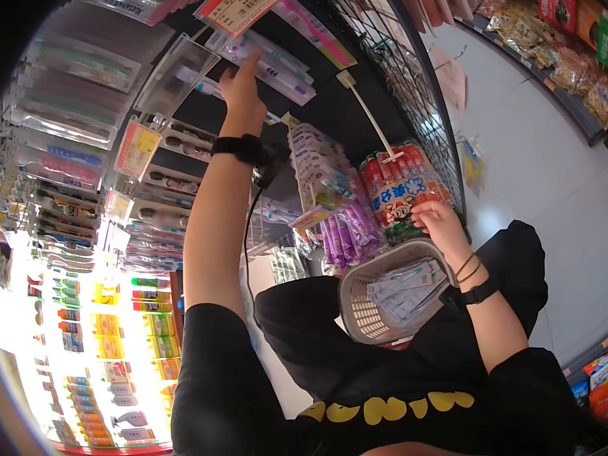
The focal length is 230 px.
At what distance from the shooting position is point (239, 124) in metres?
0.269

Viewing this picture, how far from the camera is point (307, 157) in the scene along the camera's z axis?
47.8 centimetres

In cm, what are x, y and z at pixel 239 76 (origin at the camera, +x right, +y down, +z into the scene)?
(-9.3, -20.3, 25.9)

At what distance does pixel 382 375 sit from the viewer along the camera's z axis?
1.207 feet

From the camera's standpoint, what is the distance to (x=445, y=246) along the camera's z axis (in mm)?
307

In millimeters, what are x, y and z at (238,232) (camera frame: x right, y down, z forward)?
(-82, 5, 284)

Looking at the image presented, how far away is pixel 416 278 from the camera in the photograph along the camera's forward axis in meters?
0.686

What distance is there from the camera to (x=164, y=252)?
52.8 centimetres

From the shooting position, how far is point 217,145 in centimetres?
27.8

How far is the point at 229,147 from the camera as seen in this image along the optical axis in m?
0.275

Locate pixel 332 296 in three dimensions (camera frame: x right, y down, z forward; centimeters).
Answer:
(9.3, 22.9, 75.3)

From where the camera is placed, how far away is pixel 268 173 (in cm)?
31.8

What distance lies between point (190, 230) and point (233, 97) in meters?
0.180
